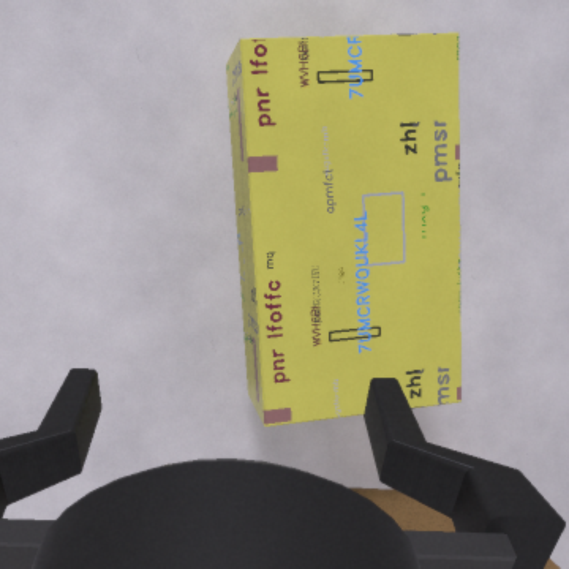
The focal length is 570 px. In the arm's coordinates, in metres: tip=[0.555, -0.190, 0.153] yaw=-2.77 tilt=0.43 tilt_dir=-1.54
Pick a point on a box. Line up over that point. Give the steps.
Box: pixel (346, 220)
Going straight down, the gripper lands at: (194, 302)
Offset right in the image ≈ 0.064 m
Offset up in the image ≈ 0.046 m
Image right, in the arm's axes = (cos(yaw), sin(yaw)) = (cos(-2.77), sin(-2.77)) = (-0.932, -0.363)
Image up, in the arm's axes = (-sin(yaw), cos(yaw)) = (0.363, -0.932)
Move = offset right * image right + offset up * image up = 0.064 * (-0.932, -0.363) + 0.046 * (0.363, -0.932) = (-0.043, -0.066) m
Target = tip + move = (0.555, -0.190) + (-0.043, -0.066) = (0.512, -0.256) m
Distance to move = sqrt((-0.043)^2 + (-0.066)^2) = 0.079 m
Already lined up (within 0.02 m)? 0.079 >= 0.02, so no
